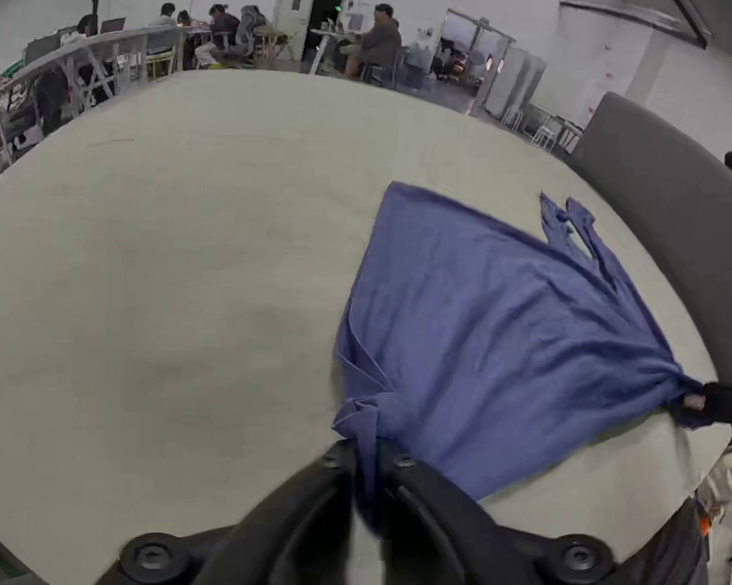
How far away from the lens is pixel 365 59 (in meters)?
2.936

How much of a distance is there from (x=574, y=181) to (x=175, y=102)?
4.533 ft

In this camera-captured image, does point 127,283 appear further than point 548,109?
No

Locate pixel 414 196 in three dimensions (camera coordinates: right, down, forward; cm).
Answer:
(6.1, -12.2, 35.0)

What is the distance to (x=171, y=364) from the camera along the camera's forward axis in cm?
16.1

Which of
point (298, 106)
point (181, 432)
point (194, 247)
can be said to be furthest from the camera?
point (298, 106)

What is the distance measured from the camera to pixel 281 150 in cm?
39.0

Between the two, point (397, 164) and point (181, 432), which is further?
point (397, 164)

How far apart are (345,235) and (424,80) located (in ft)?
20.144

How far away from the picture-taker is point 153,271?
8.00 inches

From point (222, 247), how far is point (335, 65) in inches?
184.83

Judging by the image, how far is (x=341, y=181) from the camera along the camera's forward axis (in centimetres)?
36.0

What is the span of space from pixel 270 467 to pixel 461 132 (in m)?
0.943

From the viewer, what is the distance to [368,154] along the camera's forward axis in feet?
1.467

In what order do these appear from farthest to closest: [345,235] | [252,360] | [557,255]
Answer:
1. [557,255]
2. [345,235]
3. [252,360]

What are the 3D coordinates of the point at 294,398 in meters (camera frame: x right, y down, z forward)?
(-0.046, 0.068, 0.172)

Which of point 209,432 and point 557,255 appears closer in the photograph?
point 209,432

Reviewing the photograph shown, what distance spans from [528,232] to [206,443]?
493 millimetres

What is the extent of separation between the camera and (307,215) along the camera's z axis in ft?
0.966

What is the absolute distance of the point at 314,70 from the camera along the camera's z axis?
3265mm

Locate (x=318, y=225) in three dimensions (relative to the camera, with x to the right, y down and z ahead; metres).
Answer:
(-0.048, -0.068, 0.288)

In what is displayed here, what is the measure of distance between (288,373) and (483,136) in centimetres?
100.0

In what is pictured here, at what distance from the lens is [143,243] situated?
0.720 feet
